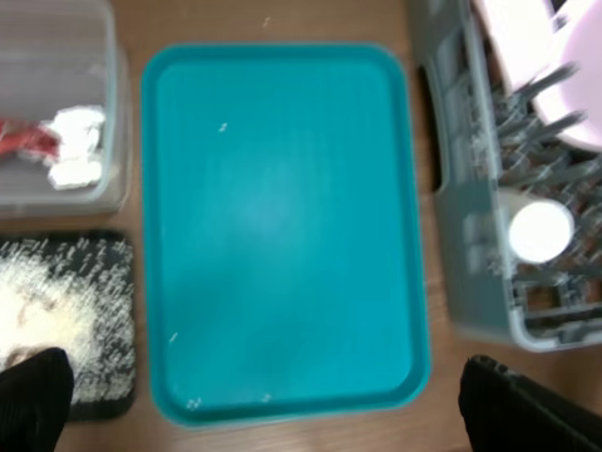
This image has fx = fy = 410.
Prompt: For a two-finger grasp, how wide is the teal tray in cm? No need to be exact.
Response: 30 centimetres

